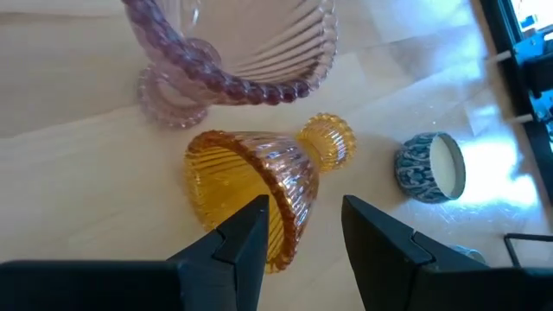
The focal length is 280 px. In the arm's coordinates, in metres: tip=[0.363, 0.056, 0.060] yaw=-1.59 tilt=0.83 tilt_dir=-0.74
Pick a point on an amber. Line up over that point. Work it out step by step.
Amber: pixel (265, 167)
Going straight down, the gripper lands at: (300, 207)
Offset right in the picture ~ -0.017 m
Offset up in the picture ~ 0.014 m
Picture right, in the arm's axes = (cos(yaw), sin(yaw)) = (cos(-1.59), sin(-1.59)) = (-0.019, -1.000)
Picture up, in the arm's axes = (-sin(yaw), cos(yaw)) = (1.000, -0.019)
Move = offset right * picture right + offset up * picture up = -0.017 * (-0.019, -1.000) + 0.014 * (1.000, -0.019) = (0.014, 0.017) m
Target = tip + move = (0.363, 0.056) + (0.014, 0.017) = (0.377, 0.073) m
Distance to move = sqrt(0.014**2 + 0.017**2) = 0.022 m
Lined up already (within 0.02 m)? 0.022 >= 0.02, so no
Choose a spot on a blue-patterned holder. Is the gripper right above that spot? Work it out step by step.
Blue-patterned holder: pixel (413, 168)
Going straight down, the gripper lands at: (300, 207)
Offset right in the picture ~ 0.148 m
Offset up in the picture ~ 0.038 m
Picture right, in the arm's axes = (cos(yaw), sin(yaw)) = (cos(-1.59), sin(-1.59)) = (-0.019, -1.000)
Picture up, in the arm's axes = (-sin(yaw), cos(yaw)) = (1.000, -0.019)
Move = offset right * picture right + offset up * picture up = 0.148 * (-0.019, -1.000) + 0.038 * (1.000, -0.019) = (0.035, -0.149) m
Target = tip + move = (0.363, 0.056) + (0.035, -0.149) = (0.398, -0.093) m
Distance to move = sqrt(0.035**2 + (-0.149)**2) = 0.153 m
Lined up (within 0.02 m)? 0.153 >= 0.02, so no
